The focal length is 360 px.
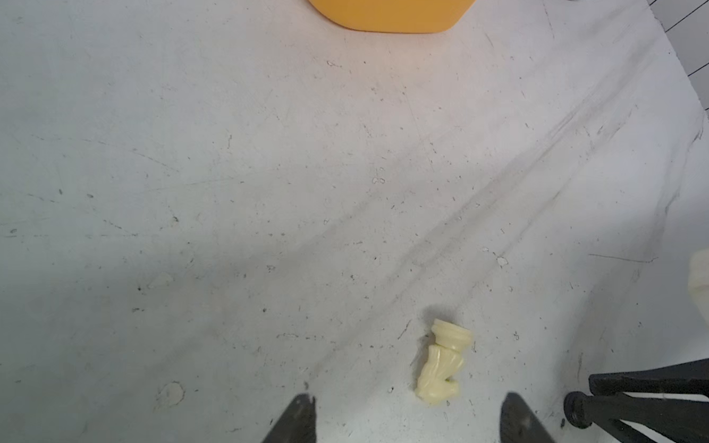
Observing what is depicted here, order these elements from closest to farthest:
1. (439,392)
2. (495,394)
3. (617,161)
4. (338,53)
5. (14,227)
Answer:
(14,227) < (439,392) < (495,394) < (338,53) < (617,161)

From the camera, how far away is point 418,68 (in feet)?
0.89

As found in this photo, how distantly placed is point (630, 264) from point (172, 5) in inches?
15.30

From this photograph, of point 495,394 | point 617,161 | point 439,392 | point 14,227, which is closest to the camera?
point 14,227

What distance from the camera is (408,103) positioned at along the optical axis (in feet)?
0.84

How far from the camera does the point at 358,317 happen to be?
0.661 ft

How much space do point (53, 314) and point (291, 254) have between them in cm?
9.6

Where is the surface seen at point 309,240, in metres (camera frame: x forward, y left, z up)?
(0.205, 0.023, -0.010)

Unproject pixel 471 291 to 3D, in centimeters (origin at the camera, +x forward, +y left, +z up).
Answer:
(23.0, -7.9, -4.3)

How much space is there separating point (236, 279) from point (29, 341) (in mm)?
75

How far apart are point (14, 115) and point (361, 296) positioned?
0.582ft

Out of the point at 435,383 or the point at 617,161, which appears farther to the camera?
the point at 617,161

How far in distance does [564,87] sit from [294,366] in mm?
342

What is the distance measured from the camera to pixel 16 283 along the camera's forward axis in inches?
6.38

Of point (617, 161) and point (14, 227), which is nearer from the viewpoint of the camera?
point (14, 227)

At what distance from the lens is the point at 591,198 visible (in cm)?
29.9

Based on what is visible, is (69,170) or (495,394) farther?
(495,394)

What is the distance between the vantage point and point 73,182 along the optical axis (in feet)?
0.58

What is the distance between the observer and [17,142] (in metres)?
0.17

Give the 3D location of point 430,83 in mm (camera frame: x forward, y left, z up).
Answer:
(271, -61, 101)

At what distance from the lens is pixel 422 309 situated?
0.705 feet

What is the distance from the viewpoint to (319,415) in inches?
7.17

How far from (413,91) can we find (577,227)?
173mm
